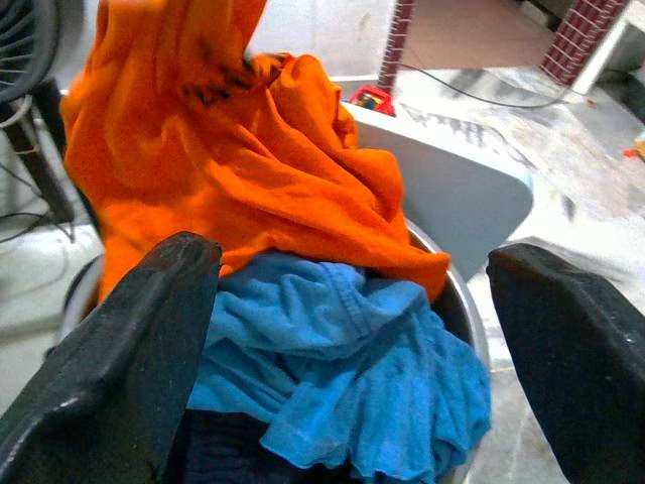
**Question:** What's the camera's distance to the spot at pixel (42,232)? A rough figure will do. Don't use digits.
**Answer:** one hundred two centimetres

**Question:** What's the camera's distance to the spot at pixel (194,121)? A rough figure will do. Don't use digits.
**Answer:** twenty-four centimetres

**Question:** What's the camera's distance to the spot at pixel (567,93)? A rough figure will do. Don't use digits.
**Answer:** one hundred sixty-eight centimetres

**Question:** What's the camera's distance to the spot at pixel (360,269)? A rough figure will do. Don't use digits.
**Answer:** twenty-seven centimetres

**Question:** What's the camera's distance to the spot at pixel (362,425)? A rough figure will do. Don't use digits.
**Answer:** twenty-five centimetres

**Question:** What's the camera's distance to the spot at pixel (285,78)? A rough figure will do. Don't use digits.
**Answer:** twenty-six centimetres

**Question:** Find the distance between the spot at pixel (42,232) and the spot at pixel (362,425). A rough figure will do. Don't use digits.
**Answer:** one hundred six centimetres

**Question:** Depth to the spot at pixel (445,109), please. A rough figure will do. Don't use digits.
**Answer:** one hundred fifty-one centimetres

